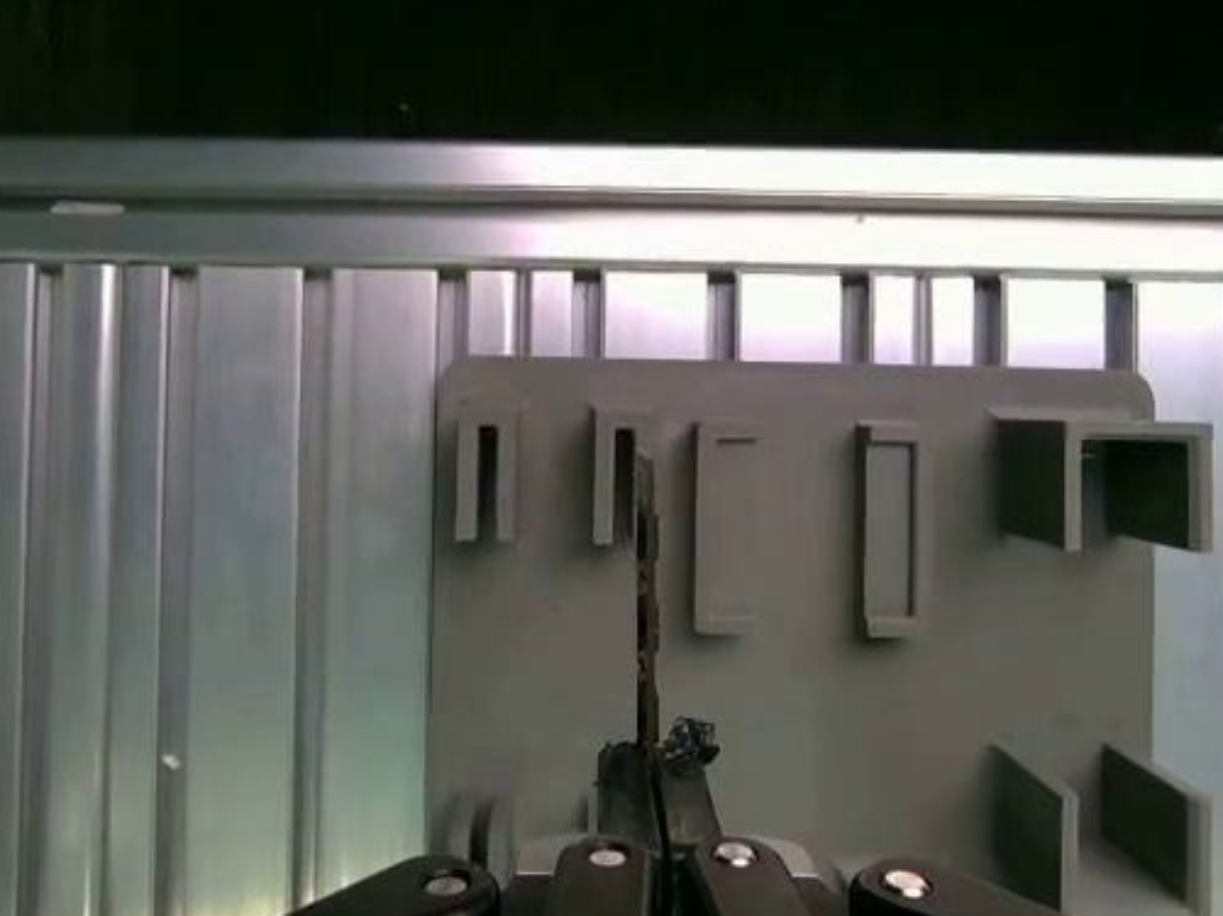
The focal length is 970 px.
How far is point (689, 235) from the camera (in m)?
0.285
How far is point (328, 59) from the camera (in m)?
1.083
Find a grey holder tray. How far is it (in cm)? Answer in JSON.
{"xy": [906, 575], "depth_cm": 26.7}
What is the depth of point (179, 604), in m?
0.280
